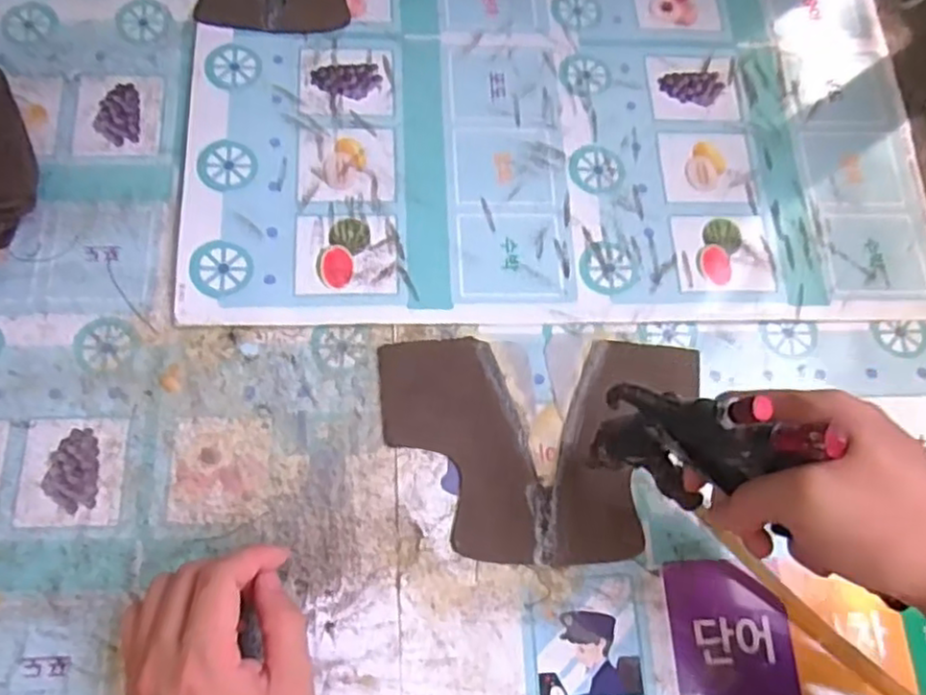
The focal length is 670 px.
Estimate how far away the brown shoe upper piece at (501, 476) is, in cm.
41.4
